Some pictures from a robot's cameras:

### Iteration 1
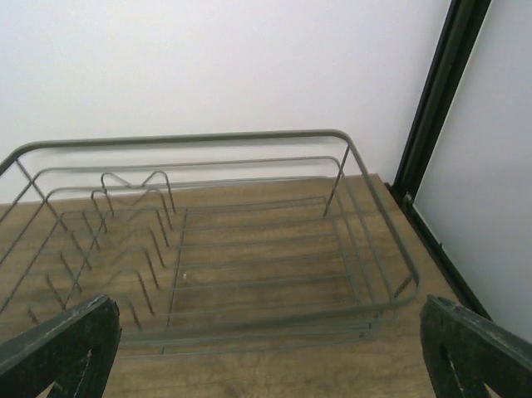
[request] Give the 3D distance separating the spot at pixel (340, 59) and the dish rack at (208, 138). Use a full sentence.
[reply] Between the spot at pixel (340, 59) and the dish rack at (208, 138), the distance is 19.7 cm.

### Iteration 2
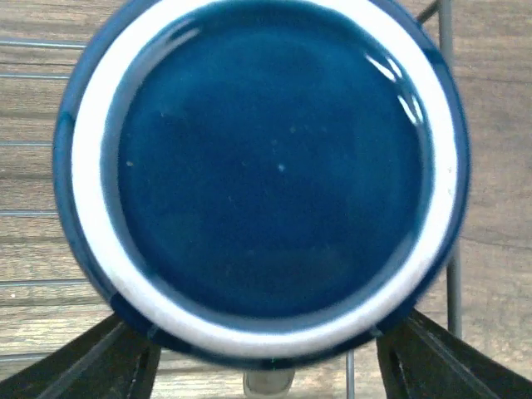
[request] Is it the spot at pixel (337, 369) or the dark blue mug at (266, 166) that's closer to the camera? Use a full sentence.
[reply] Looking at the spot at pixel (337, 369) and the dark blue mug at (266, 166), the camera sits closer to the dark blue mug at (266, 166).
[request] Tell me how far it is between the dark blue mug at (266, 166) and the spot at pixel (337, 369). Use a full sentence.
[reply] Taking depth into account, the dark blue mug at (266, 166) and the spot at pixel (337, 369) are 14.6 cm apart.
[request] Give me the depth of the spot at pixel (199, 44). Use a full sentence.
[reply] From the lens, the spot at pixel (199, 44) is about 6.1 cm away.
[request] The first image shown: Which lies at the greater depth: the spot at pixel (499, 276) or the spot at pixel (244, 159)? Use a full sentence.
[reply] Of the two, the spot at pixel (499, 276) and the spot at pixel (244, 159), the farther is the spot at pixel (244, 159).
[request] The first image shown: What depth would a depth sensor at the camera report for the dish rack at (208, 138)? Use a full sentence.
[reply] In camera coordinates, the dish rack at (208, 138) has a depth of 43.0 cm.

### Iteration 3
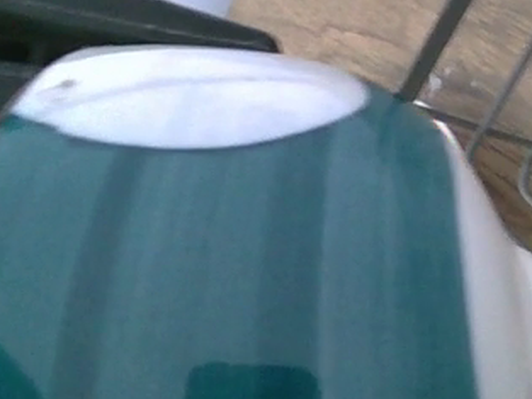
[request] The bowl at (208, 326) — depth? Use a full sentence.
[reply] The distance from the camera to the bowl at (208, 326) is 5.7 cm.
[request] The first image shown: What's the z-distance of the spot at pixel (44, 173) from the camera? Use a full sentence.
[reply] In camera coordinates, the spot at pixel (44, 173) has a depth of 46.2 cm.

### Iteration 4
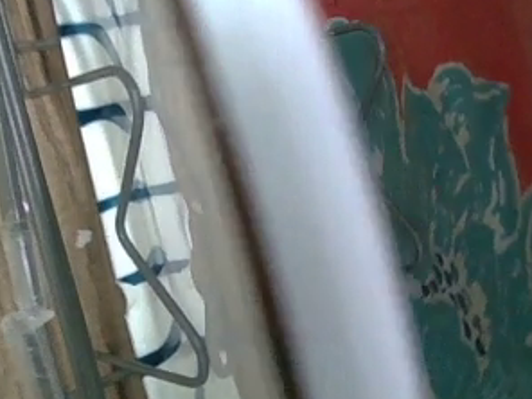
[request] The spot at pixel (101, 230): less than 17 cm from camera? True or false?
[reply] false

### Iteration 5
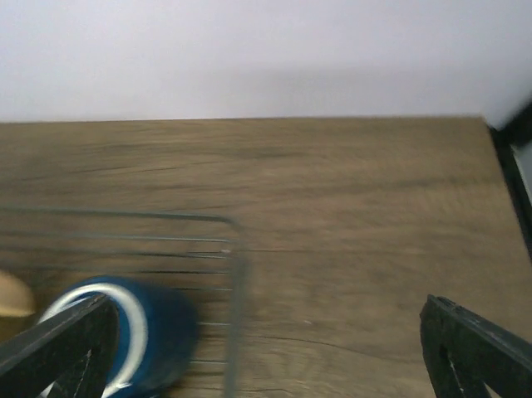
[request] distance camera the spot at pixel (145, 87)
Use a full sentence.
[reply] The z-distance from the camera to the spot at pixel (145, 87) is 35.0 cm.
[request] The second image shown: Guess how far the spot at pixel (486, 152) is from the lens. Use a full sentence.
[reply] Seen from the camera, the spot at pixel (486, 152) lies at a depth of 18.3 cm.
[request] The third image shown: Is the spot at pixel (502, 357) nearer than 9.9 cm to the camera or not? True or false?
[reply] true
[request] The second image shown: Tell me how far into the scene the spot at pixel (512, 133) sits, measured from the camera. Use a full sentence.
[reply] The scene depth at the spot at pixel (512, 133) is 18.6 cm.
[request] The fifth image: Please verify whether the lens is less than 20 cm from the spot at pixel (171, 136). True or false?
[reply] false
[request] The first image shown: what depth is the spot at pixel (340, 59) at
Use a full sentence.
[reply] The spot at pixel (340, 59) appears at a camera distance of 40.6 cm.
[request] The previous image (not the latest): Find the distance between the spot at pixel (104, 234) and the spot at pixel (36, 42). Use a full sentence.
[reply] The 3D distance between the spot at pixel (104, 234) and the spot at pixel (36, 42) comes to 6.9 cm.
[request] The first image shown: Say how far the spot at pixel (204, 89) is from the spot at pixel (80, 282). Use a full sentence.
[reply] From the spot at pixel (204, 89) to the spot at pixel (80, 282) it is 27.7 cm.
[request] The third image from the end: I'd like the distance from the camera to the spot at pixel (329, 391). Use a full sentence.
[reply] In camera coordinates, the spot at pixel (329, 391) has a depth of 5.5 cm.
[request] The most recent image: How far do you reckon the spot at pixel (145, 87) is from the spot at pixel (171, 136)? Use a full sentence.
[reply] The segment joining the spot at pixel (145, 87) and the spot at pixel (171, 136) has a length of 6.5 cm.
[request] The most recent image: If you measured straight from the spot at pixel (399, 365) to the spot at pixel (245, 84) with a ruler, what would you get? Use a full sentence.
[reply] Taking depth into account, the spot at pixel (399, 365) and the spot at pixel (245, 84) are 31.0 cm apart.
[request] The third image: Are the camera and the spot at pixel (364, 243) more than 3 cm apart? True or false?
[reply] true
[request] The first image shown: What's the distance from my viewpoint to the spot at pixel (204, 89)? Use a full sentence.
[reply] Relative to the camera, the spot at pixel (204, 89) sits at a depth of 41.2 cm.
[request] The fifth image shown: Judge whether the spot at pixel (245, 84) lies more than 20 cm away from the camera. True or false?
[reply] true
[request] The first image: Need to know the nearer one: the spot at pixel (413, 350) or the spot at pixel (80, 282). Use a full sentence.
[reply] Of the two, the spot at pixel (413, 350) and the spot at pixel (80, 282), the one nearest the camera is the spot at pixel (413, 350).
